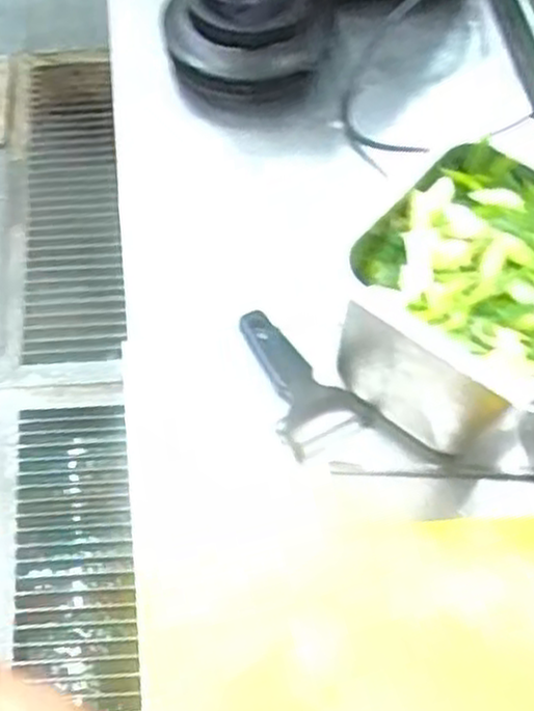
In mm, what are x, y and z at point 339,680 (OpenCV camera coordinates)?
(44, 204, 490)

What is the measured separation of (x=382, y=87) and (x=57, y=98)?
1.552 metres

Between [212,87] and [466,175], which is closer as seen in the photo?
[466,175]

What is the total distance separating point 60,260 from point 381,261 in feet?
4.387

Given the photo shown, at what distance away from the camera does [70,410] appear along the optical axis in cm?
153.9

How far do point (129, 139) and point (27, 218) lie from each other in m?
1.153

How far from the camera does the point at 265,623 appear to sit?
1.635ft

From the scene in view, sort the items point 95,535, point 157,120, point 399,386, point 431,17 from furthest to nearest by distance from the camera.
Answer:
point 95,535 → point 431,17 → point 157,120 → point 399,386

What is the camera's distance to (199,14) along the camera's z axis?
2.652 ft

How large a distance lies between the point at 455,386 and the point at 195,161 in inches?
15.44

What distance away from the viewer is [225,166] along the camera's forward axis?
2.690 feet

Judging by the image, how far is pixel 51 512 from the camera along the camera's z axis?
1421mm

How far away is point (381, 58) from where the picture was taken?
865 mm

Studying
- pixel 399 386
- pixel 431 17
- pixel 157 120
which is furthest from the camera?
pixel 431 17

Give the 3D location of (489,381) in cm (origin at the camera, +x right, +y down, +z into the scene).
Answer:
(12.9, 1.7, 49.1)

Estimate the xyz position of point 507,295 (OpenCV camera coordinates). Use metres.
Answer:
(0.145, -0.035, 0.516)

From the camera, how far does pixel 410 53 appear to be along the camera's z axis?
878 mm

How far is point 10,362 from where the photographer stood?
1599mm

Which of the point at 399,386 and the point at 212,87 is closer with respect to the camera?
the point at 399,386

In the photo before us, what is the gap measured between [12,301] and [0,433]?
330 mm

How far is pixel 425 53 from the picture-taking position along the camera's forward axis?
2.877 feet

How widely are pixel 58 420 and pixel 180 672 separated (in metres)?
1.116

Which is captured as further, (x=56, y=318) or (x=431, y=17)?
(x=56, y=318)
